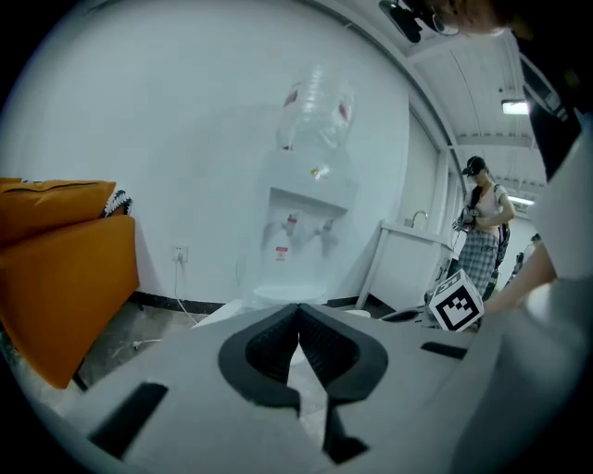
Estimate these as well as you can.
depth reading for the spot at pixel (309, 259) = 44 centimeters
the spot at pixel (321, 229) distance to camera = 40 centimeters
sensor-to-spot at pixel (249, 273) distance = 36 centimeters
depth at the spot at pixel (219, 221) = 62 centimeters
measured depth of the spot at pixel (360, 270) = 110 centimeters
